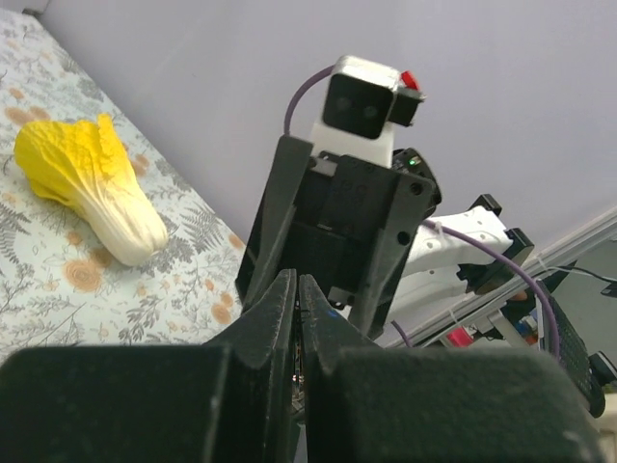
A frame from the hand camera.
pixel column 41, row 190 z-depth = 46.3 cm
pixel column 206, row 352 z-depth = 3.3 cm
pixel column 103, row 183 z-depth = 46.5 cm
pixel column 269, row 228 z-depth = 20.8 cm
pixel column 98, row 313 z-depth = 43.4 cm
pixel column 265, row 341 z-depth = 8.0 cm
